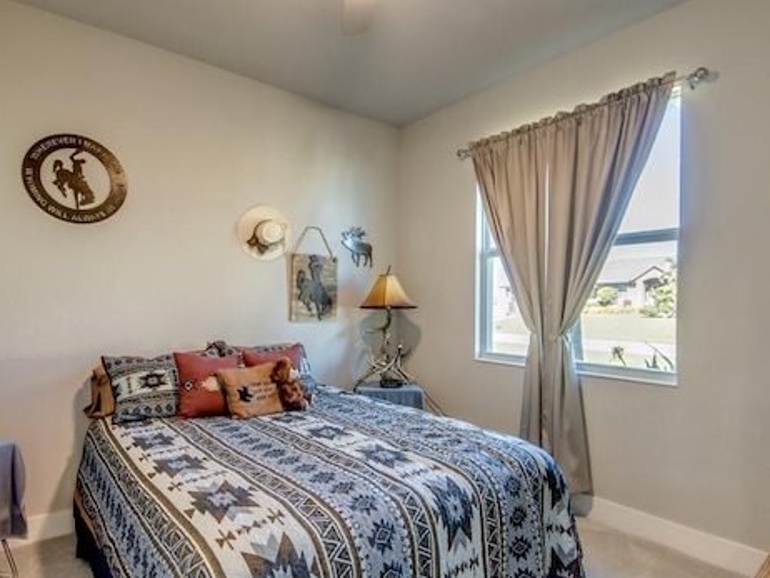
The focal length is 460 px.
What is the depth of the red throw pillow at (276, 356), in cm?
281.8
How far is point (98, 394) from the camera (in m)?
2.428
